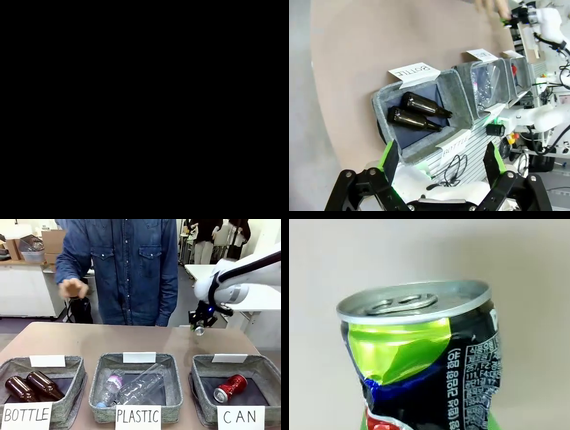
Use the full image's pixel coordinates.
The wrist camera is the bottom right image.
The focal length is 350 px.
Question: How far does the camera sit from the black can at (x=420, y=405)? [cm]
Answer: 10.4

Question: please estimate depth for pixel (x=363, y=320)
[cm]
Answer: 10.0

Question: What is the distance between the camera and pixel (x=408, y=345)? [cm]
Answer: 9.9

